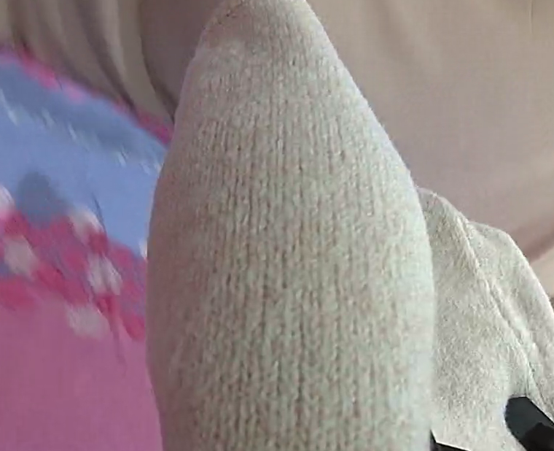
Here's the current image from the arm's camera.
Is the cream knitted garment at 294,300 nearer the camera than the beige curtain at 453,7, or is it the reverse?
the cream knitted garment

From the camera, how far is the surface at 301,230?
about 10.0 cm

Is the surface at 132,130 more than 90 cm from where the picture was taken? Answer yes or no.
no

